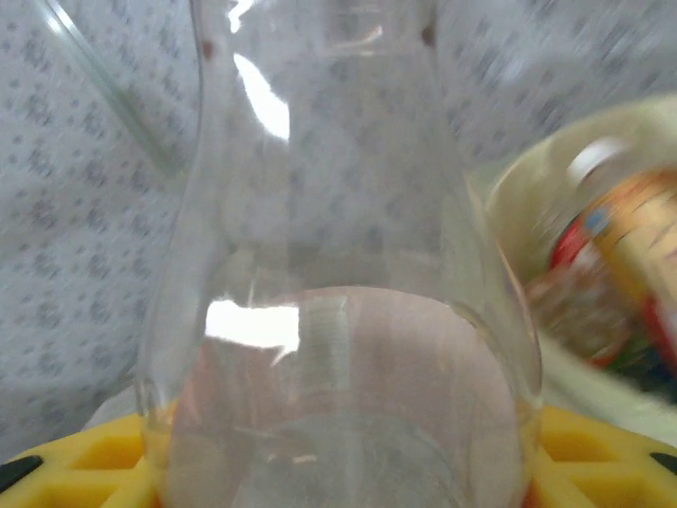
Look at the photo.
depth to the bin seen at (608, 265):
239 mm
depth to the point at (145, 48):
664 mm
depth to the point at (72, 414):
753 mm
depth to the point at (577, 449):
70 mm
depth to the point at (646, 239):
211 mm
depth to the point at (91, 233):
758 mm
